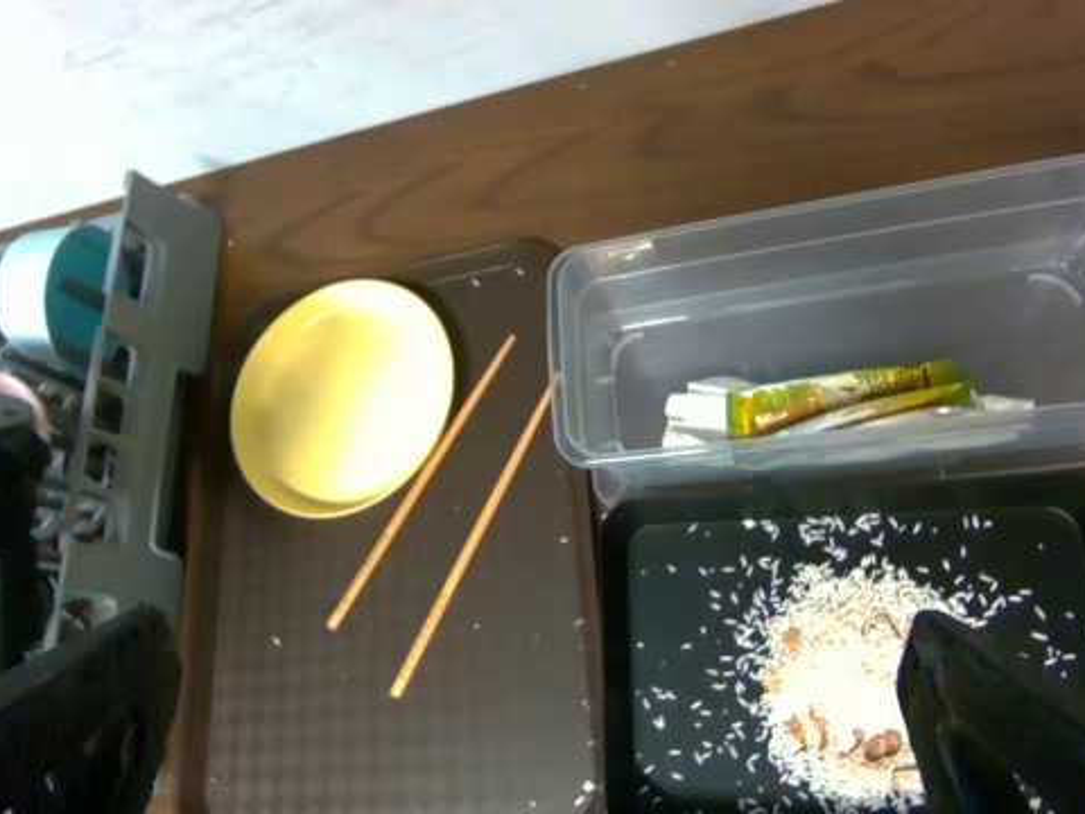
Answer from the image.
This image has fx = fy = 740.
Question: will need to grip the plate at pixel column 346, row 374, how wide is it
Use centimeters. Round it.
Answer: 19 centimeters

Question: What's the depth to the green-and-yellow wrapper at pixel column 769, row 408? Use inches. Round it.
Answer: 17 inches

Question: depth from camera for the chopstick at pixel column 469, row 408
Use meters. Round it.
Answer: 0.53 meters

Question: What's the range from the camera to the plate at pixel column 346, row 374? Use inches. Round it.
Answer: 22 inches

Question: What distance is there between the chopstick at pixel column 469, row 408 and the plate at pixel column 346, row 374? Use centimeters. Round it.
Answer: 11 centimeters

